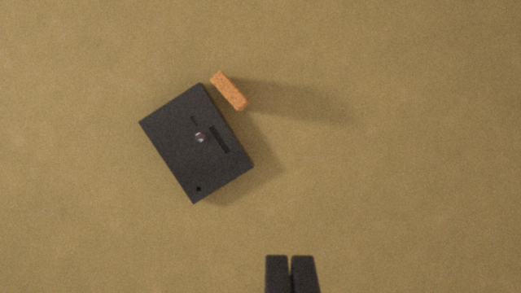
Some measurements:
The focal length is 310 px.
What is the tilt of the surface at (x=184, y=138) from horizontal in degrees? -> Approximately 0°
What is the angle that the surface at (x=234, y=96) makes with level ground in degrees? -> Approximately 0°
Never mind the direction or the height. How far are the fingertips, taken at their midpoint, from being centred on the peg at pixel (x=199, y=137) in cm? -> Approximately 9 cm
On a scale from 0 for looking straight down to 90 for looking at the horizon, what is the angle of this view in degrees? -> Approximately 7°
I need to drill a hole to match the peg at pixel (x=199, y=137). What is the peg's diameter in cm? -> Approximately 1 cm
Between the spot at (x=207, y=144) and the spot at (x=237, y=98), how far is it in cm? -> Approximately 8 cm
